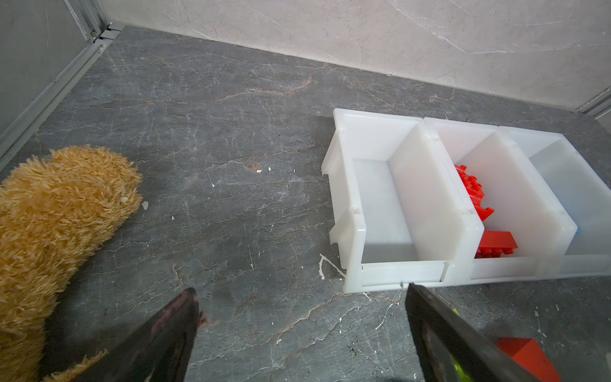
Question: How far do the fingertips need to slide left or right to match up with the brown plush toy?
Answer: Left: 165 mm.

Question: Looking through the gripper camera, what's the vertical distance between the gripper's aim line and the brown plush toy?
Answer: Up: 13 mm.

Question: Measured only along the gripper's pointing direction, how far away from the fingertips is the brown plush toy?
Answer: 67 mm.

